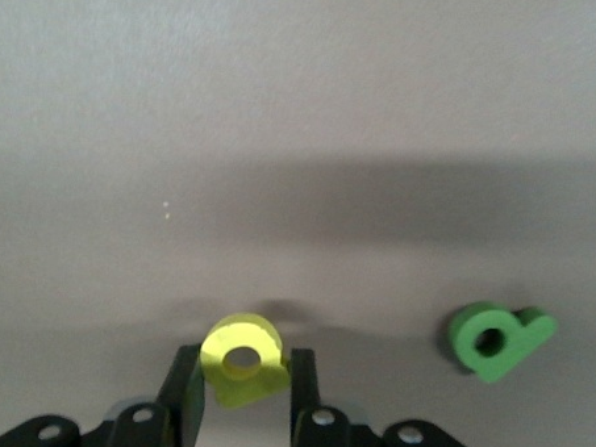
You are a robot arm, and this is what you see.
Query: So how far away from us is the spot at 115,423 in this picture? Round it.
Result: 12 centimetres
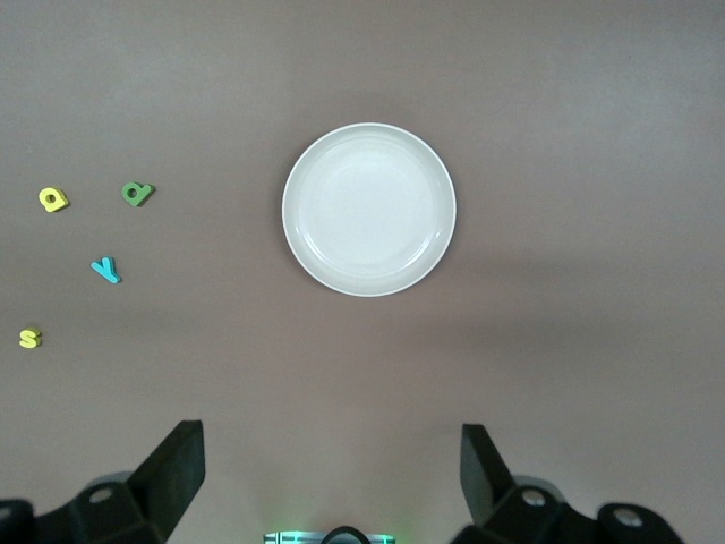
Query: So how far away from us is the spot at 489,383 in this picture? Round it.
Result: 58 centimetres
